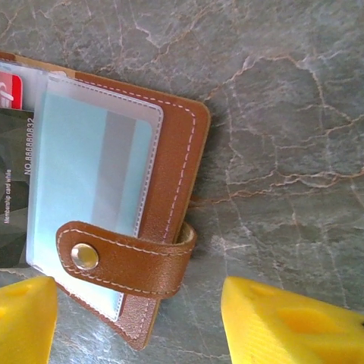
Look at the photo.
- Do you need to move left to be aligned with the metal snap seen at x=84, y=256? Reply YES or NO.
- YES.
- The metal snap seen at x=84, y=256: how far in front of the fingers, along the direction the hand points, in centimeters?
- 0.7 centimeters.
